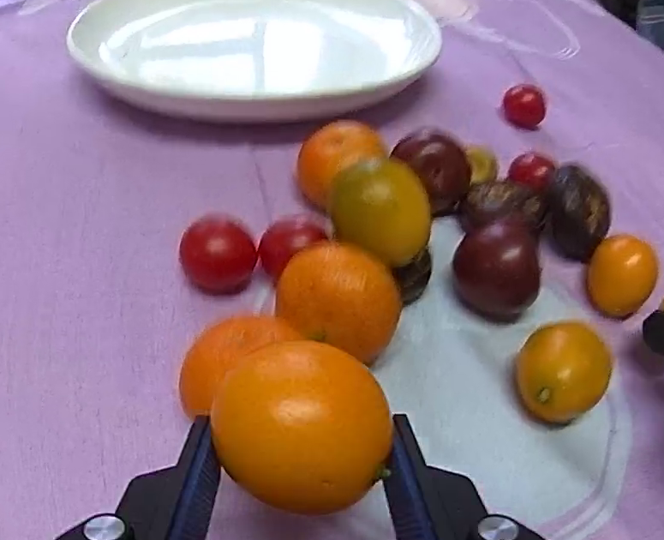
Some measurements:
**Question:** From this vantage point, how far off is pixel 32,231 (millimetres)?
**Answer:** approx. 220 millimetres

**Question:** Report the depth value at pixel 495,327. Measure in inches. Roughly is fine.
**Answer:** approx. 9 inches

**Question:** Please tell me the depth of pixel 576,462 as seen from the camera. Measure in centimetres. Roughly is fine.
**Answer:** approx. 18 centimetres

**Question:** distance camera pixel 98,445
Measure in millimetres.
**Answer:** approx. 160 millimetres

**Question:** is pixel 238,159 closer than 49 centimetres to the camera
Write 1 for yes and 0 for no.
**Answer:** 1

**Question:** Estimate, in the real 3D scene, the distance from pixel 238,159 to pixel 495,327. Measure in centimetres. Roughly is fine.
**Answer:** approx. 15 centimetres

